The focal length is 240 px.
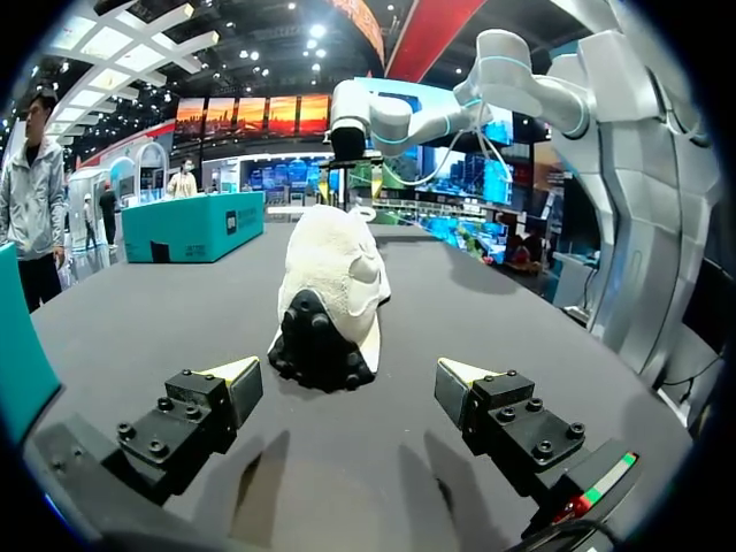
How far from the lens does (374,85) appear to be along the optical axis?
189.9cm

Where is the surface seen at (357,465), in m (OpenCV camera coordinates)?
(-0.002, 0.107, 0.107)

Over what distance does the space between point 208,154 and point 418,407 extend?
19.754 feet

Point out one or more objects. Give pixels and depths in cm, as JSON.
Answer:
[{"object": "shoe", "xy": [329, 293], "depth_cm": 14.7}]

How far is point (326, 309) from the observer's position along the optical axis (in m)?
0.15

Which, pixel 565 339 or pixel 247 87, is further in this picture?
pixel 247 87

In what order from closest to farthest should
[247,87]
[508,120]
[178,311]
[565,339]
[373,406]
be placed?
[373,406], [565,339], [178,311], [508,120], [247,87]

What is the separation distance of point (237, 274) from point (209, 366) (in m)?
0.25

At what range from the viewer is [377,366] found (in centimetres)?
18.5

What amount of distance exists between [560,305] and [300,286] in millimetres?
1275

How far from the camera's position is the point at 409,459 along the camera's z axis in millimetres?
110

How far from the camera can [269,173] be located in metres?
4.37

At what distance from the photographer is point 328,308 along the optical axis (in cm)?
14.7

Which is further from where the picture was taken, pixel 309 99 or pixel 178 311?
pixel 309 99

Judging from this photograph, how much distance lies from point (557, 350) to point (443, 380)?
8.67 inches

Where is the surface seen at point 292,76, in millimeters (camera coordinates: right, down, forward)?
(-1478, -4353, 3853)

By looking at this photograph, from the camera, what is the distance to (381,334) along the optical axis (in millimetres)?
245

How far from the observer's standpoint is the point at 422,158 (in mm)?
2419
